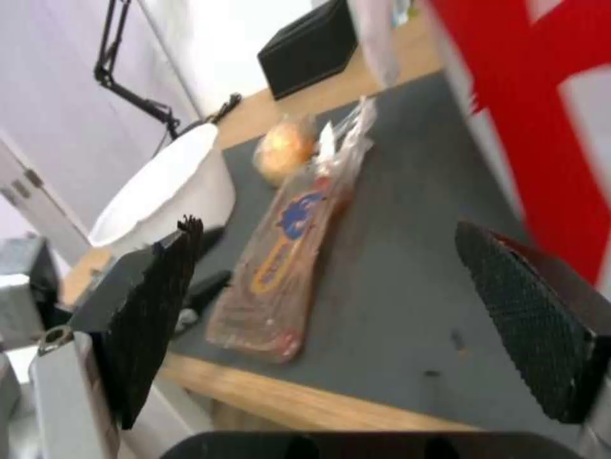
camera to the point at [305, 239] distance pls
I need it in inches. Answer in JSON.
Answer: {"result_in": 12.2}
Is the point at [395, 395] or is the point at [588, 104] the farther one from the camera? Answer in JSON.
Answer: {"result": "point at [395, 395]"}
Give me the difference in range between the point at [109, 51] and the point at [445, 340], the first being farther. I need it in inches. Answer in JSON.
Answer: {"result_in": 24.5}
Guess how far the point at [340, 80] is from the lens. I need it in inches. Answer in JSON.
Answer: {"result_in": 25.0}
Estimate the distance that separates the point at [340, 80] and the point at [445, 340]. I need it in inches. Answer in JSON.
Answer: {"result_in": 20.0}
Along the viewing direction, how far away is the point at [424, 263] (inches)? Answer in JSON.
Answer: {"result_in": 10.4}
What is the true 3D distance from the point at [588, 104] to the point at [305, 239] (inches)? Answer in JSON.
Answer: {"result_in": 8.9}
